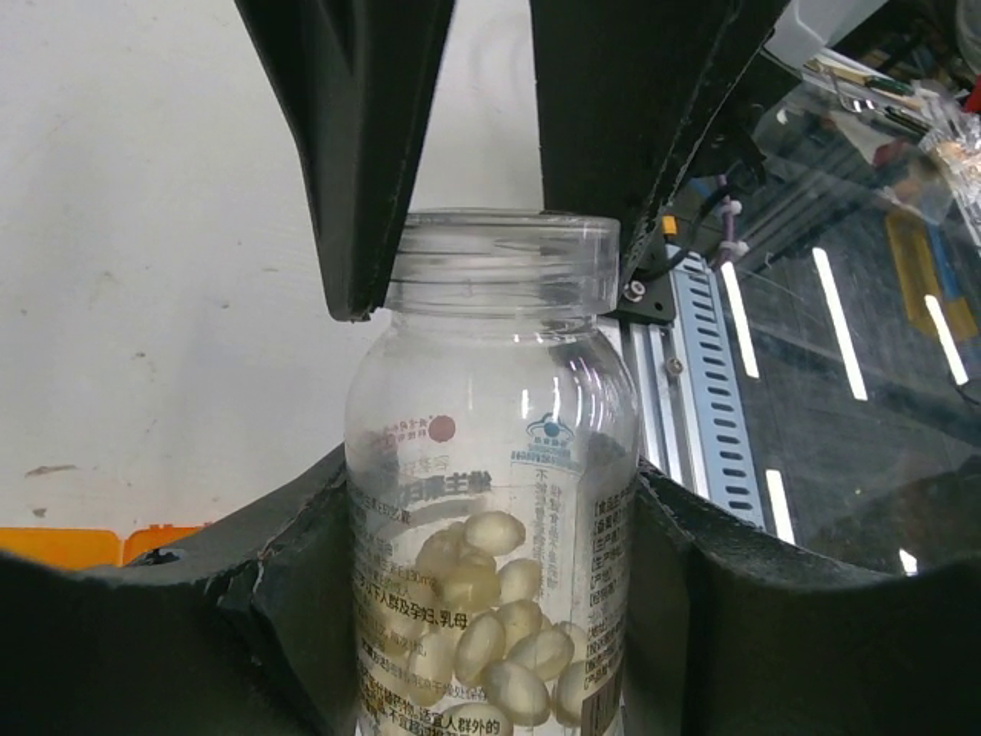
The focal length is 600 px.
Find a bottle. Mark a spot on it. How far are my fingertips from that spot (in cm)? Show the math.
Where the fingertips would meet: at (491, 447), depth ~ 14.9 cm
Bottle: at (492, 425), depth ~ 8.6 cm
Ahead = object depth - fingertip depth = 8.6 - 14.9 = -6.3 cm
Right of the fingertips ~ 0.0 cm
Down from the fingertips ~ -1.1 cm
Distance = sqrt(ahead**2 + right**2 + down**2) = sqrt((-6.3)**2 + 0.0**2 + (-1.1)**2) = 6.4 cm
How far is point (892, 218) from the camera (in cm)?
57.5
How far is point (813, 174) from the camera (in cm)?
55.1
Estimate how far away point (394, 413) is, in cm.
9.2
